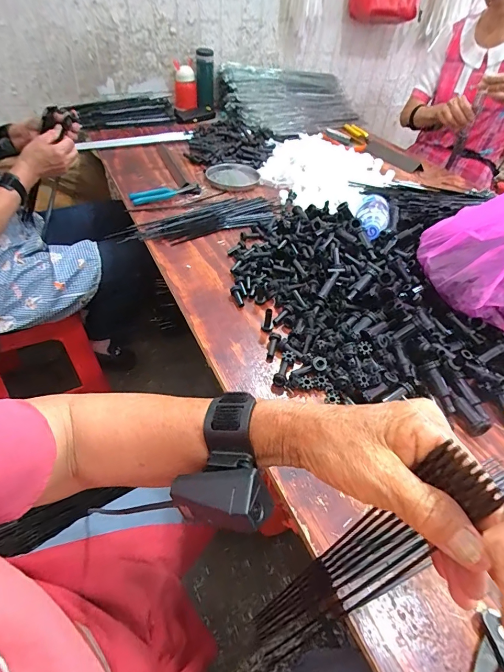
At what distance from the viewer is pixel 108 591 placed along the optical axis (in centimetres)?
44.0

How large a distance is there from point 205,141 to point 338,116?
496 millimetres

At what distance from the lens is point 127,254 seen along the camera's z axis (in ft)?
2.75

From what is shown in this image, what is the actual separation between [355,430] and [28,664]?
22.4 cm

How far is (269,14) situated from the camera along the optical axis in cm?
122.6

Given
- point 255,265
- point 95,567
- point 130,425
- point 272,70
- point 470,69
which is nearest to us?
point 130,425

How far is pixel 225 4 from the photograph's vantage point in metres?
1.17

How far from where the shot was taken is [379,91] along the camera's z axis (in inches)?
62.69

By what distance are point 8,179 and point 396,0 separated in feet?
4.63

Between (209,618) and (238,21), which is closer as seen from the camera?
(209,618)

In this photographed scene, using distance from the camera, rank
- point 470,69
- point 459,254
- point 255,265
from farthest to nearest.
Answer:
point 470,69, point 255,265, point 459,254

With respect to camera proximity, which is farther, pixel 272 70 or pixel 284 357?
pixel 272 70

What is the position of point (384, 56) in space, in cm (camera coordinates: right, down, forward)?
(54.0, -114.1, 150.5)

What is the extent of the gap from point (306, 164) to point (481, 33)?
72.8cm

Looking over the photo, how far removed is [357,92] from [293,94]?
0.45 m

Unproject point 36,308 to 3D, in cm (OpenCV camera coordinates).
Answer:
(-48.7, -6.3, 81.5)

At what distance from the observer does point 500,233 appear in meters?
0.49

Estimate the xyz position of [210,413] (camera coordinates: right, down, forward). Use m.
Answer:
(-0.031, 0.057, 0.273)

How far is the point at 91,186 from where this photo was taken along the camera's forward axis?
130.1 cm

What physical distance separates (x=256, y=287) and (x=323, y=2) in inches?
48.68

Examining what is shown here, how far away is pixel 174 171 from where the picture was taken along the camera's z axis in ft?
3.07

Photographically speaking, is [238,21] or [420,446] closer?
[420,446]

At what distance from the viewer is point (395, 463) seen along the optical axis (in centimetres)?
20.7
